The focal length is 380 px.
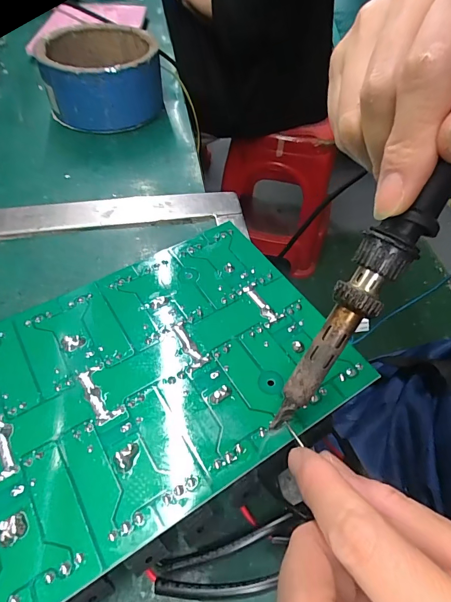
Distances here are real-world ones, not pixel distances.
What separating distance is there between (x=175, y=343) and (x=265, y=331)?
0.149 feet

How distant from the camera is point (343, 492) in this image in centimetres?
11.9

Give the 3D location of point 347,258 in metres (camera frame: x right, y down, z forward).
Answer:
(0.426, -0.150, 1.311)

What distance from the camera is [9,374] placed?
17.8 cm

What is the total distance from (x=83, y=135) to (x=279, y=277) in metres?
0.302

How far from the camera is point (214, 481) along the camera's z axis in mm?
150

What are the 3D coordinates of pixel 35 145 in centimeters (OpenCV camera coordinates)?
(-19.2, -15.6, 37.9)

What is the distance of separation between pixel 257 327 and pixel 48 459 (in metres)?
0.109

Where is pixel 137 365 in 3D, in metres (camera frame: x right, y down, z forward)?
(-0.042, 0.031, 0.180)

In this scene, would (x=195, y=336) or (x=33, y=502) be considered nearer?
(x=33, y=502)

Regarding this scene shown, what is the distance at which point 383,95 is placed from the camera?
0.415 feet

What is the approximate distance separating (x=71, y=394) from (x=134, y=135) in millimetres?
319

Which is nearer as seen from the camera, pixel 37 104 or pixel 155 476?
pixel 155 476

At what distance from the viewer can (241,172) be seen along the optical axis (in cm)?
117.7

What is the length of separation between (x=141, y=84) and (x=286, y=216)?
4.234 ft

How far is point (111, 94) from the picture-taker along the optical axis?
1.205 ft

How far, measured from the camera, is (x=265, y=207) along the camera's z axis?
161.6 cm

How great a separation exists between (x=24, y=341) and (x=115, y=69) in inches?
11.27

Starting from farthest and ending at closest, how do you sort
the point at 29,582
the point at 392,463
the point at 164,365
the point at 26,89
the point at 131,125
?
the point at 26,89
the point at 131,125
the point at 392,463
the point at 164,365
the point at 29,582

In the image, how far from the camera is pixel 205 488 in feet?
0.486

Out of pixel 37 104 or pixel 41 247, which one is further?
pixel 37 104

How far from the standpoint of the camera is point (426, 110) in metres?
0.116

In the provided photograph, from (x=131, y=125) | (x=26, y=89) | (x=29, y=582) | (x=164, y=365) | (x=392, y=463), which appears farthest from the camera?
(x=26, y=89)
